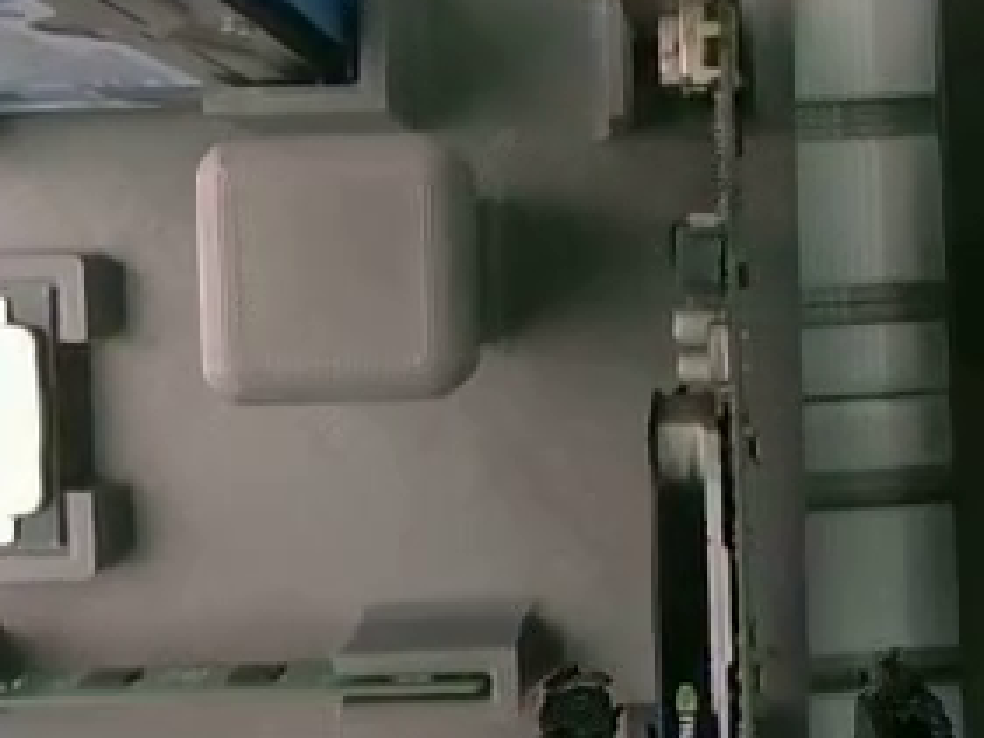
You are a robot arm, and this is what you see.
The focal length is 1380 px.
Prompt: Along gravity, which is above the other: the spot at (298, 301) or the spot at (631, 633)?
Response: The spot at (298, 301).

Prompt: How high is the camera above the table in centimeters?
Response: 29.0 centimetres.

